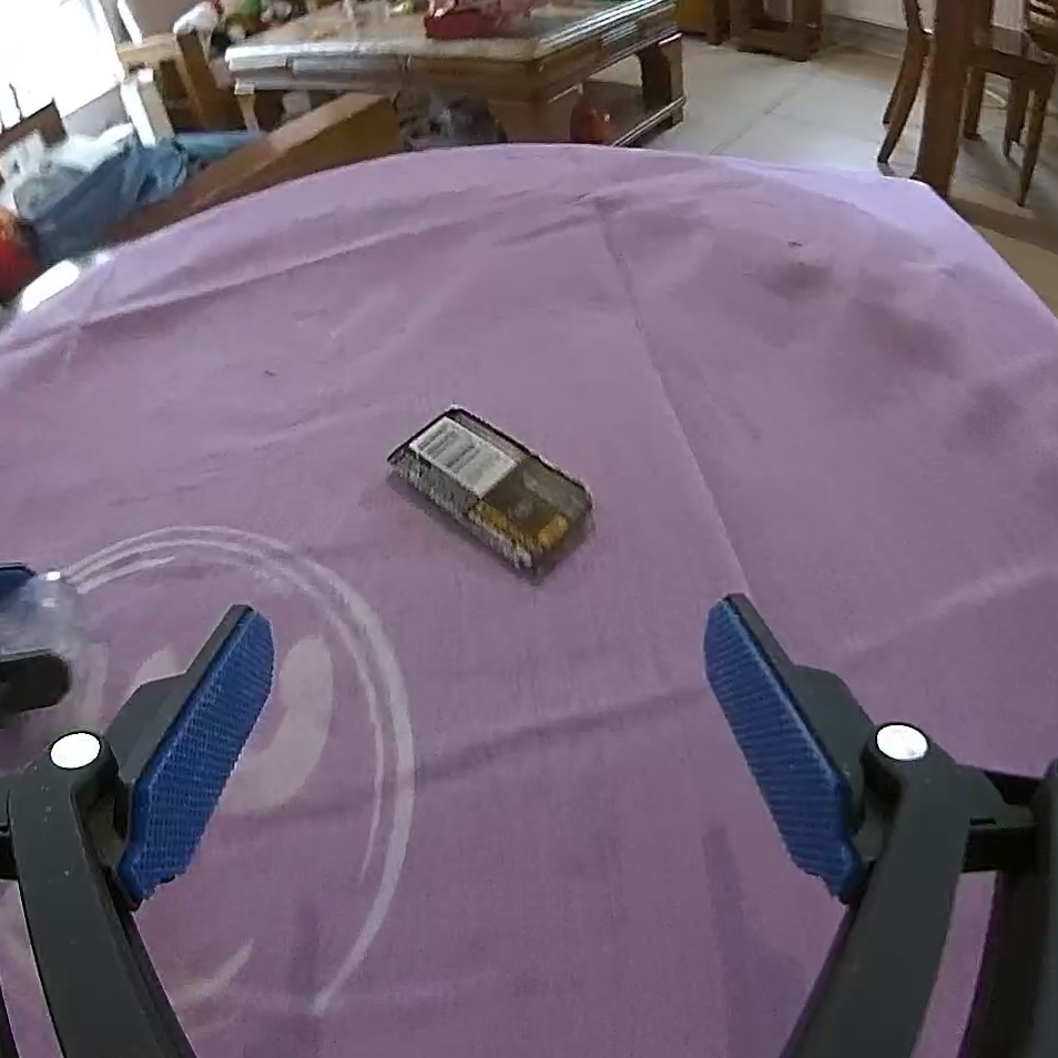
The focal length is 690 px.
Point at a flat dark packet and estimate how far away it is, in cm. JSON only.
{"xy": [494, 510], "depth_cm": 17.4}
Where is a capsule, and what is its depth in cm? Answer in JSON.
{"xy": [30, 618], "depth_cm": 16.6}
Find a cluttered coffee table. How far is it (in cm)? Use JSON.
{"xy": [460, 39], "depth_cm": 150.2}
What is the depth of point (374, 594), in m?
0.170
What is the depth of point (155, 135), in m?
2.438
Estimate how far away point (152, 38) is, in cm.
240.9
